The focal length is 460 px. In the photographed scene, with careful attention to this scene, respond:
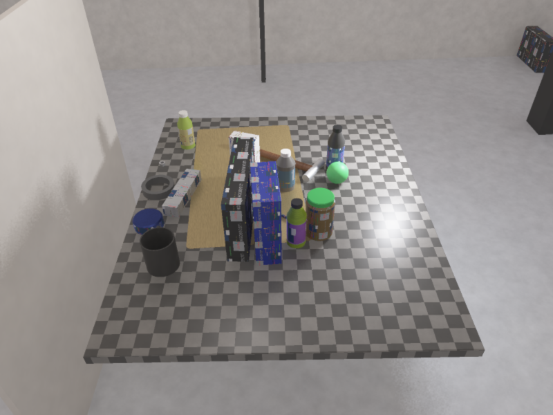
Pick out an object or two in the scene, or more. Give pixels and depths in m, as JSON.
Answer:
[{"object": "box", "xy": [266, 212], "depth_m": 1.092}, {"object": "jar", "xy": [319, 214], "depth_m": 1.204}, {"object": "bottle", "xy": [286, 171], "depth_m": 1.394}]

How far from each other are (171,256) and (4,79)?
577 mm

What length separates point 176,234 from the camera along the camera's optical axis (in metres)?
1.30

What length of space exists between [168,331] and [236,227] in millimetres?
290

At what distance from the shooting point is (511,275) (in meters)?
1.99

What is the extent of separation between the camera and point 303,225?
1.21 metres

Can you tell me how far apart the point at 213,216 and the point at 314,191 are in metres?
0.32

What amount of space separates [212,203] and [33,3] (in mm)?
721

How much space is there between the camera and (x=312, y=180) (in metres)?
1.49

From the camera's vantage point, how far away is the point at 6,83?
3.607 feet

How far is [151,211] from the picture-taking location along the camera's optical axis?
132.4 centimetres

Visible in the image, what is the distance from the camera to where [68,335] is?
1.41 metres

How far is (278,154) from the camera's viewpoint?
1.57 m

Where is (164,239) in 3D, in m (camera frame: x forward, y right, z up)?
(1.208, -0.293, -0.084)

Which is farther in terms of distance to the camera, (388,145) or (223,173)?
(388,145)

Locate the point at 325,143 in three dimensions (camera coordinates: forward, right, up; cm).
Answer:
(166.6, 17.7, 23.2)

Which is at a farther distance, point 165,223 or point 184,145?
point 184,145

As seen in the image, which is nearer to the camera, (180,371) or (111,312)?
(111,312)
